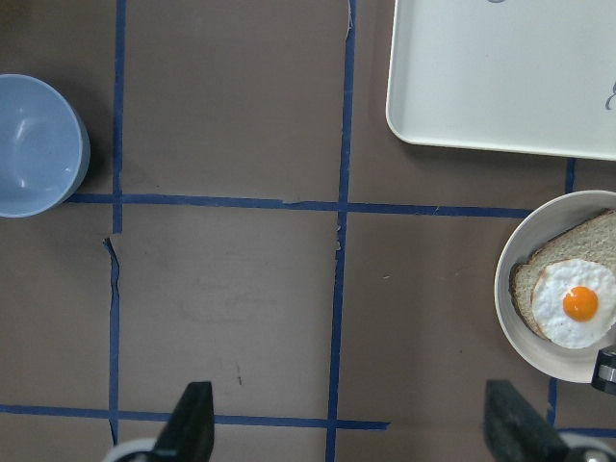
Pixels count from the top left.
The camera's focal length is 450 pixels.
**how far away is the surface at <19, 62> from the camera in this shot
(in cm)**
47.2 cm

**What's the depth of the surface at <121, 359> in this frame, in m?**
0.490 m

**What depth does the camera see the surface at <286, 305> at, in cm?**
48.6 cm

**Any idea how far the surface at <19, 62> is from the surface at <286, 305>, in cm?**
38.6 cm

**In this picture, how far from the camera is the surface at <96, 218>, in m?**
0.481 m

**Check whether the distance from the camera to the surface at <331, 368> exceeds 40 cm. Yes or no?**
Yes

